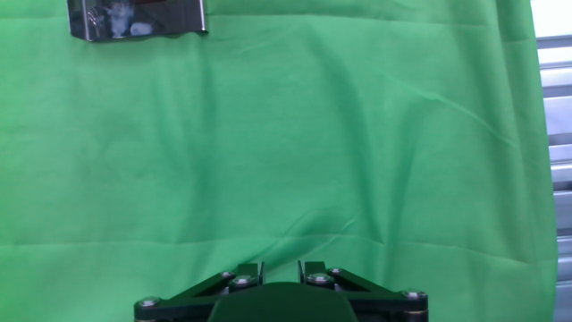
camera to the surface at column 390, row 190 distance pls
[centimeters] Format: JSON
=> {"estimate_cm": 32.9}
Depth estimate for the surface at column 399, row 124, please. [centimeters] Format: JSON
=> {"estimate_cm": 32.9}
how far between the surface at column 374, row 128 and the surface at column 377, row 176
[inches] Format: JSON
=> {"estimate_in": 1.6}
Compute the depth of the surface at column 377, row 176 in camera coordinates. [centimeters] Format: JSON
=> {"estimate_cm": 32.9}
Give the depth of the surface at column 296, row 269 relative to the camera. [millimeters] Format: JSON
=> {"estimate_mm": 336}
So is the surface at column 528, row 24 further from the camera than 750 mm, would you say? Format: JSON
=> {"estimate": false}
